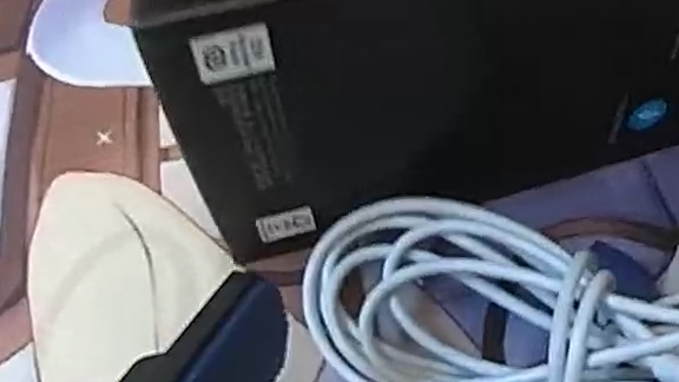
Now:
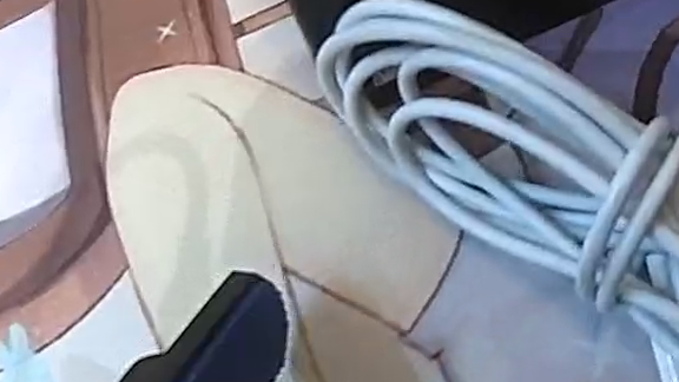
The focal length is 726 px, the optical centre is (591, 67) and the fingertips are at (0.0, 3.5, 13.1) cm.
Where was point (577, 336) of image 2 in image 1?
out of view
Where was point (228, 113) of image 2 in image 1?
[140, 230]
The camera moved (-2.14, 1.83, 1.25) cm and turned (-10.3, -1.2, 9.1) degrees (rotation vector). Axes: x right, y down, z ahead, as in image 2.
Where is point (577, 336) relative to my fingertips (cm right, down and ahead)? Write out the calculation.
In image 1: out of view, so can't triangulate
Depth by eye ≈ 12.1 cm
Right of the camera ≈ -0.3 cm
Down from the camera ≈ 4.7 cm
Offset = (right, down, depth) - fingertips = (-0.3, 4.7, 12.1) - (0.0, 3.5, 13.1) = (-0.3, 1.2, -1.0) cm
Between the fingers? yes
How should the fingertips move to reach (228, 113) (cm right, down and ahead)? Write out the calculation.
In image 1: (140, 230)
Lens distortion: too large to triangulate
Depth by eye ≈ 14.3 cm
Right of the camera ≈ -7.9 cm
Down from the camera ≈ 1.0 cm
Offset = (right, down, depth) - fingertips = (-7.9, 1.0, 14.3) - (0.0, 3.5, 13.1) = (-7.9, -2.5, 1.2) cm
Between the fingers? no
